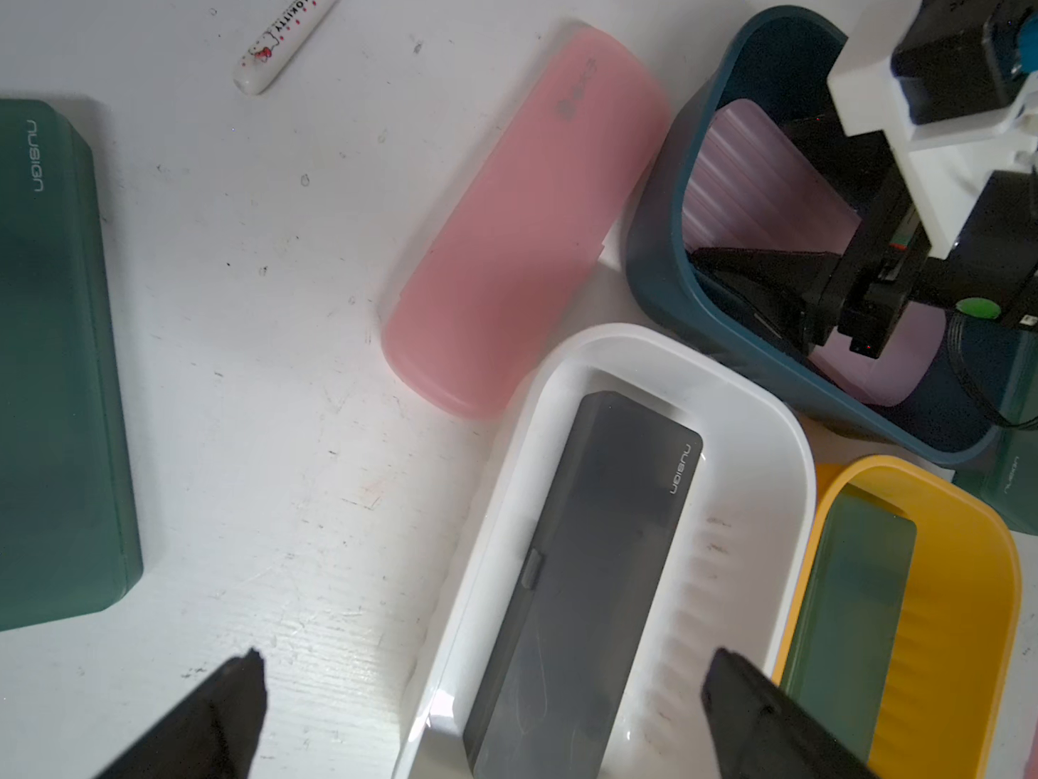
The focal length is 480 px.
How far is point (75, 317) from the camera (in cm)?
19.4
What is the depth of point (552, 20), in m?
0.280
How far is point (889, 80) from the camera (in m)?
0.153
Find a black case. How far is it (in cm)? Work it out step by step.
Location: (587, 601)
Endpoints: (518, 579), (646, 620)
Span in pixels = √((646 - 518)² + (620 - 579)²) = 134 px
True span ≈ 7.3 cm
Distance from the camera = focal length · true span / span in pixels = 480 · 7.3 / 134 = 26.1 cm
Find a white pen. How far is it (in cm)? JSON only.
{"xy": [283, 37], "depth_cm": 23.1}
